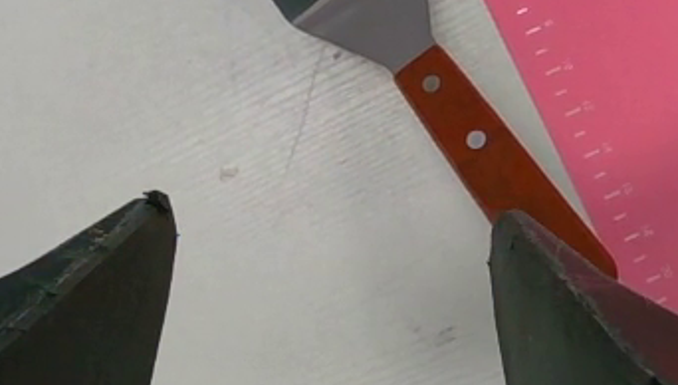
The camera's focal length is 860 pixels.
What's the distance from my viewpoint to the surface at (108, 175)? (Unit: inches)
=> 15.5 inches
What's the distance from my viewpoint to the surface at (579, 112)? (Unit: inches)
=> 14.2 inches
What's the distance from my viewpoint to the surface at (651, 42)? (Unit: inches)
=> 14.0 inches
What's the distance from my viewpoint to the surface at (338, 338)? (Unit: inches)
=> 15.1 inches
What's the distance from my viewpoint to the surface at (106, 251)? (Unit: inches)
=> 4.6 inches
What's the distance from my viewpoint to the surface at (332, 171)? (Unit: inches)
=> 14.9 inches
